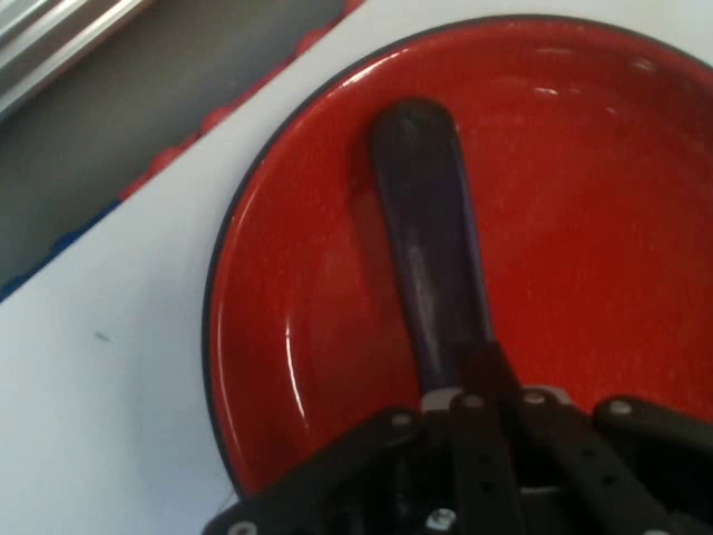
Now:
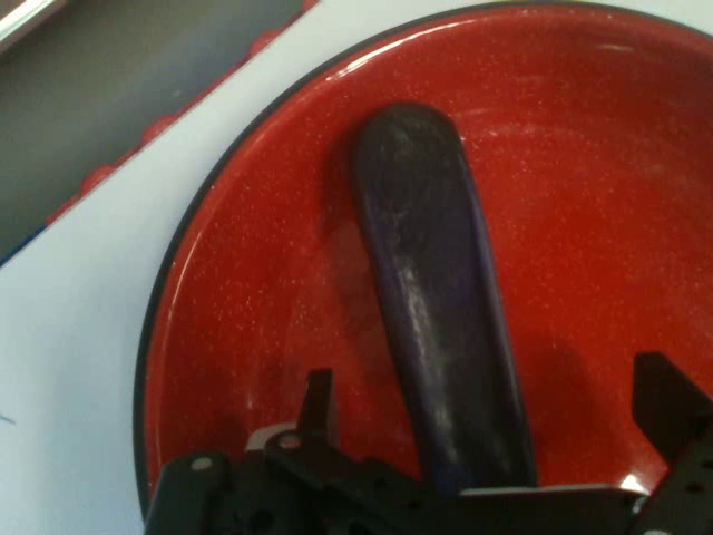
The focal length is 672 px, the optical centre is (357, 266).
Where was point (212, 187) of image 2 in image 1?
[261, 164]
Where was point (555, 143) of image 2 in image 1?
[538, 130]
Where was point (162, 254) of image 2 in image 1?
[221, 217]
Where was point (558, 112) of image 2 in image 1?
[541, 105]
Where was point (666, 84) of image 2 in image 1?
[629, 82]
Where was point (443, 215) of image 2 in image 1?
[438, 187]
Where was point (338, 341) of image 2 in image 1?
[357, 287]
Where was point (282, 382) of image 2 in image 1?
[313, 318]
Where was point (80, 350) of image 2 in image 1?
[159, 290]
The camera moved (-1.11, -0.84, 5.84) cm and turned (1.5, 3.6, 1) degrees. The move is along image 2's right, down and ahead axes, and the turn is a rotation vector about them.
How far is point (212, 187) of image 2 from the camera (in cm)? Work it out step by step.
In image 1: (261, 164)
Lens distortion: small
Without the rotation = (261, 164) rotated by (-1.5, -3.6, -1) degrees = (216, 183)
Disparity in x = 216 - 212 = 4 px, too small to triangulate
Depth ≈ 20.2 cm
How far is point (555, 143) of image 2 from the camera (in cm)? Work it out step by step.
In image 1: (538, 130)
Lens distortion: small
Without the rotation = (538, 130) rotated by (-1.5, -3.6, -1) degrees = (490, 147)
Disparity in x = 490 - 555 = -65 px
Pixels from centre = 490 - 357 = 133 px
Depth = (focal length * move right - pixels from centre * move ahead) / disparity = (672 * (-1.11) - 133 * 5.84) / (-65) = (-745.92 - 776.72) / (-65) = -1522.64 / (-65) = 23.4 cm
